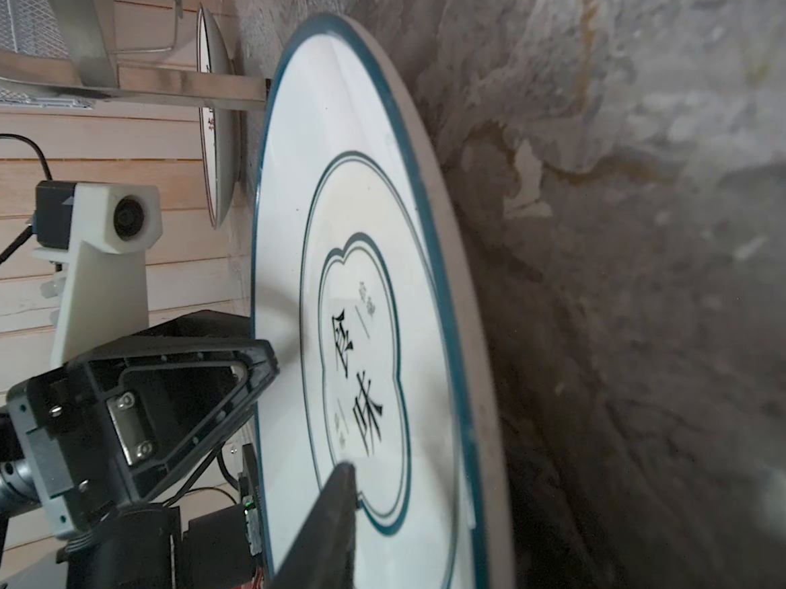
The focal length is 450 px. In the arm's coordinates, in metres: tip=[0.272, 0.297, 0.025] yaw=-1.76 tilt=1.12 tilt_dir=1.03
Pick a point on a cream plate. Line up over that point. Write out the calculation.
Cream plate: pixel (381, 397)
Going straight down, the gripper lands at: (440, 482)
Error right in the picture ≈ -0.033 m
Error up in the picture ≈ 0.003 m
Picture right, in the arm's axes = (cos(yaw), sin(yaw)) = (cos(-1.76), sin(-1.76)) = (-0.188, -0.982)
Picture up, in the arm's axes = (-sin(yaw), cos(yaw)) = (0.982, -0.188)
Move = error right × picture right + error up × picture up = -0.033 × (-0.188, -0.982) + 0.003 × (0.982, -0.188) = (0.009, 0.032) m
Goal = tip + move = (0.272, 0.297) + (0.009, 0.032) = (0.281, 0.329) m
Distance to move = √(0.009² + 0.032²) = 0.033 m
Lined up already (within 0.02 m)? 0.033 ≥ 0.02, so no
